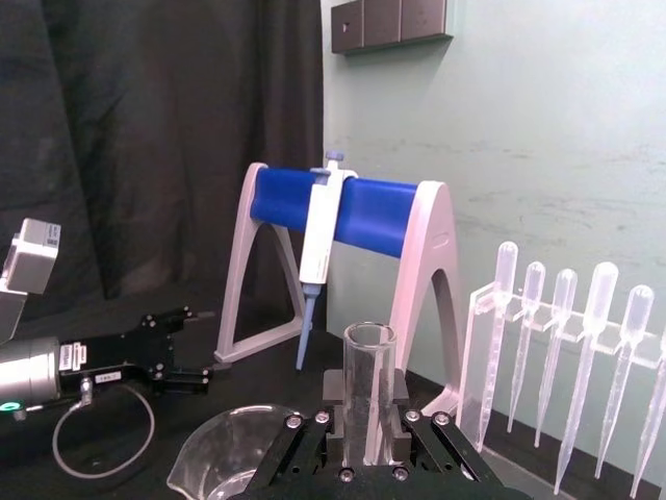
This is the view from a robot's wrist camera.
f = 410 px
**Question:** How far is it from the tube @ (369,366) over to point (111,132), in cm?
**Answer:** ~75.3 centimetres

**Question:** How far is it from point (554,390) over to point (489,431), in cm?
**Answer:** ~39.7 centimetres

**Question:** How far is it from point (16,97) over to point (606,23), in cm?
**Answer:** ~86.1 centimetres

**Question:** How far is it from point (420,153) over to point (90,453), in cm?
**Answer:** ~70.9 centimetres

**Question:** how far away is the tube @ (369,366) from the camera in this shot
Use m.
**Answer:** ~0.136 metres

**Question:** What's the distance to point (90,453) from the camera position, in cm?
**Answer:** ~42.2 centimetres

